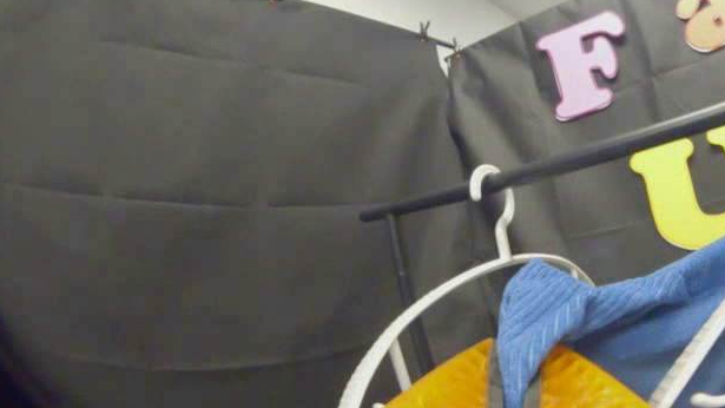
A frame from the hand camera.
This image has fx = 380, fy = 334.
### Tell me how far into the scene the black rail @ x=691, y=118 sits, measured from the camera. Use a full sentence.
The distance from the camera to the black rail @ x=691, y=118 comes out to 164 millimeters.

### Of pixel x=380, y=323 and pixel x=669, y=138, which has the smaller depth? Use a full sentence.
Depth-wise, of pixel x=380, y=323 and pixel x=669, y=138, the nearer is pixel x=669, y=138.

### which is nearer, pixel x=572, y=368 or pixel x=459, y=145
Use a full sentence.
Comparing pixel x=572, y=368 with pixel x=459, y=145, the nearer to the camera is pixel x=572, y=368.

